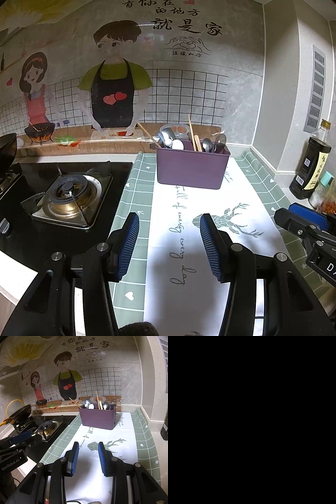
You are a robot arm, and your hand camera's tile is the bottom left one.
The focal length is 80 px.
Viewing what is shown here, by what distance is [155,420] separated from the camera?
273 millimetres

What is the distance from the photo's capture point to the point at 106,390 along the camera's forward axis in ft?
1.617

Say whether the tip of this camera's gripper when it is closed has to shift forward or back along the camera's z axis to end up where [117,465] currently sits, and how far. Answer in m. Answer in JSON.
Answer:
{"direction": "back", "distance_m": 0.064}

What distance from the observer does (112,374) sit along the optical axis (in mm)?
420

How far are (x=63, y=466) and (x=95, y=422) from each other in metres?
0.349

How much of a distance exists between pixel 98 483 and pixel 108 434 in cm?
22.8

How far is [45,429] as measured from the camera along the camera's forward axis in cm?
44.4

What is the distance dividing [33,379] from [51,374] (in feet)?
0.914

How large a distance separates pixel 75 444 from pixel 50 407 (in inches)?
29.84

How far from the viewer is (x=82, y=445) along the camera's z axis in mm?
337

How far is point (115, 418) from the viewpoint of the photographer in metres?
0.402

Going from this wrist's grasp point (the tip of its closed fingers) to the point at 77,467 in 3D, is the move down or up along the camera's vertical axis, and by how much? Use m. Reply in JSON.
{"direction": "down", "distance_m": 0.125}

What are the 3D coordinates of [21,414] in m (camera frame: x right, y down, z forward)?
(-0.569, -0.055, 0.560)

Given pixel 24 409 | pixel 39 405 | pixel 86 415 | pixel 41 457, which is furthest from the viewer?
pixel 39 405

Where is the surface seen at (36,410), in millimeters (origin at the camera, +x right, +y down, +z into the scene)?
(-596, -130, 876)

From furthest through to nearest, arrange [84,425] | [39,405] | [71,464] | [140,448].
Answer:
[39,405] > [84,425] > [140,448] > [71,464]

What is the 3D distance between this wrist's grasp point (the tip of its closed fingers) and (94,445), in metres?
0.207

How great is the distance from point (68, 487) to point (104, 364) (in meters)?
0.630

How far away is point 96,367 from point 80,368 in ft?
0.369

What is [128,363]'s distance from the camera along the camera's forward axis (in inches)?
13.20

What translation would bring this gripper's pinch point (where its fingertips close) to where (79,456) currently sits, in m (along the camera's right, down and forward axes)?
(-0.025, 0.099, 0.156)

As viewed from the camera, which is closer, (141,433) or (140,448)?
(140,448)

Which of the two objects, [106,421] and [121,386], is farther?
[121,386]

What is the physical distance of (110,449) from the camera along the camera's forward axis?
28.5 centimetres

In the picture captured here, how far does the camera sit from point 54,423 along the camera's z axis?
21.05 inches

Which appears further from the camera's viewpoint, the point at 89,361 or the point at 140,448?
the point at 89,361

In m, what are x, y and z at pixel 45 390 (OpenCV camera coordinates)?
(-0.385, -0.294, 0.680)
